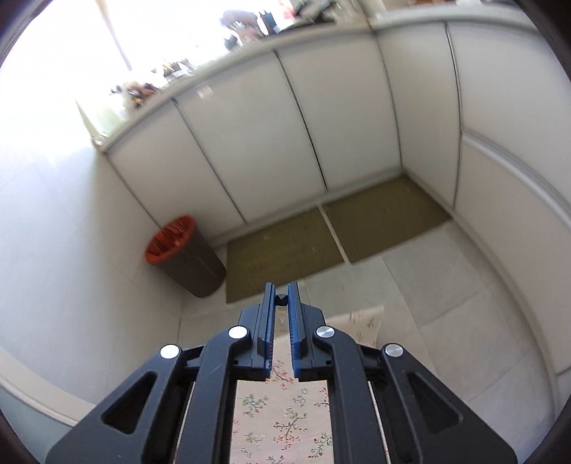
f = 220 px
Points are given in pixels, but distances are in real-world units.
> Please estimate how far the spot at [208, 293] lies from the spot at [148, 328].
0.319 m
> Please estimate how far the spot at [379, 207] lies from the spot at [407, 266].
0.333 m
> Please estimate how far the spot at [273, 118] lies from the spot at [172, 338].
0.960 m
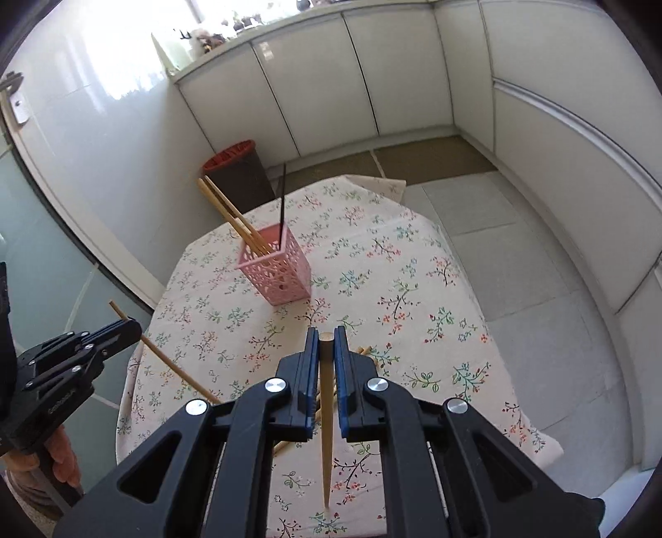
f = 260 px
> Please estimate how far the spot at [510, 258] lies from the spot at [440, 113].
0.835 m
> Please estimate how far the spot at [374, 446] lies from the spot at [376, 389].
0.223 m
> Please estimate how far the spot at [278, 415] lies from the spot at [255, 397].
0.009 m
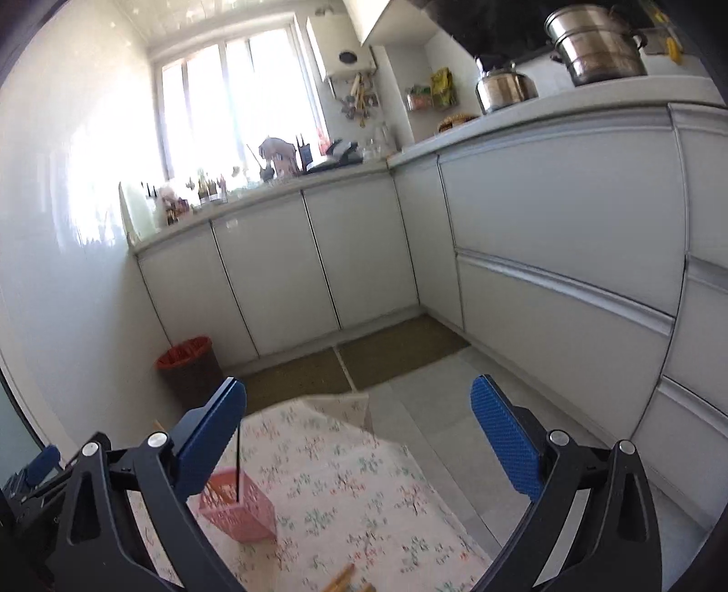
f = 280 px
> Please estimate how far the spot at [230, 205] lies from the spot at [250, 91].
1.124 m
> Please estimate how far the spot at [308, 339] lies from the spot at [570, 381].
1.062 m
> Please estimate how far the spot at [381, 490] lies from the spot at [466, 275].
0.724 m
